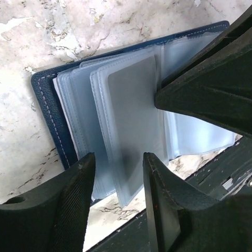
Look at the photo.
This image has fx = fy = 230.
[request] How far must you still advance to be level with the grey credit card at (131, 105)? Give it in cm. A rough figure will do.
[reply] 2
